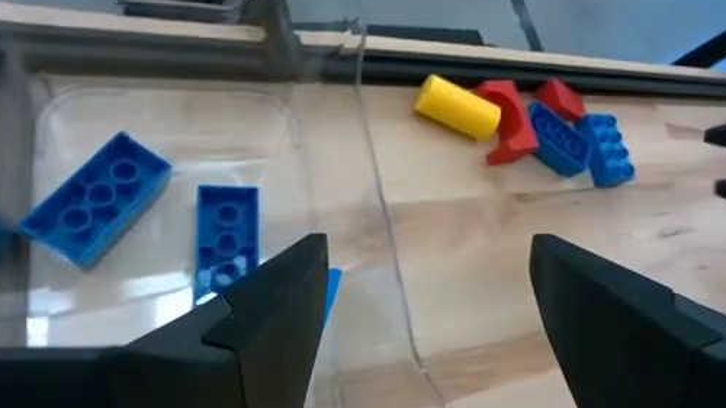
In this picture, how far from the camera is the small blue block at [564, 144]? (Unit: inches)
I'd say 15.3 inches.
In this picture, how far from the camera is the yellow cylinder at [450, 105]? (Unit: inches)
I'd say 13.8 inches.
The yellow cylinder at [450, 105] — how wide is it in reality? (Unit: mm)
roughly 30 millimeters
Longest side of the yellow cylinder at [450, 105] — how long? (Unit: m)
0.065 meters, roughly.
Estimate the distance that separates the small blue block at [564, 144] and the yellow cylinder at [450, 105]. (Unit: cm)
Somewhere around 10.9 centimeters.
